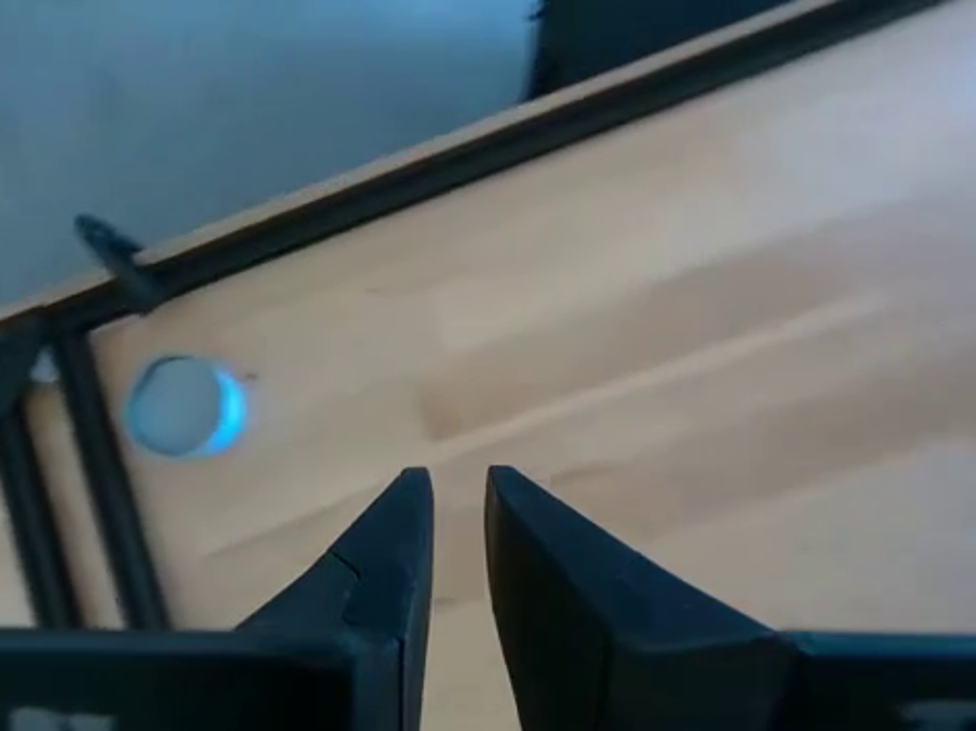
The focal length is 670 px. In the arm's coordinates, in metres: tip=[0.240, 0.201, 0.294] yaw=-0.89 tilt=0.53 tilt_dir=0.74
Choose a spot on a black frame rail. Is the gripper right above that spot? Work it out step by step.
Black frame rail: at (3, 345)
Going straight down, the gripper lands at: (428, 503)
Gap right in the image ≈ -0.270 m
Gap up in the image ≈ 0.100 m
Image right, in the arm's axes = (cos(yaw), sin(yaw)) = (cos(-0.89), sin(-0.89)) = (0.629, -0.777)
Image up, in the arm's axes = (-sin(yaw), cos(yaw)) = (0.777, 0.629)
Move = gap right × image right + gap up × image up = -0.270 × (0.629, -0.777) + 0.100 × (0.777, 0.629) = (-0.092, 0.273) m
New position = tip + move = (0.240, 0.201) + (-0.092, 0.273) = (0.148, 0.474) m
Length of the move = √((-0.092)² + 0.273²) = 0.288 m
Lined up (within 0.02 m)? 0.288 ≥ 0.02, so no
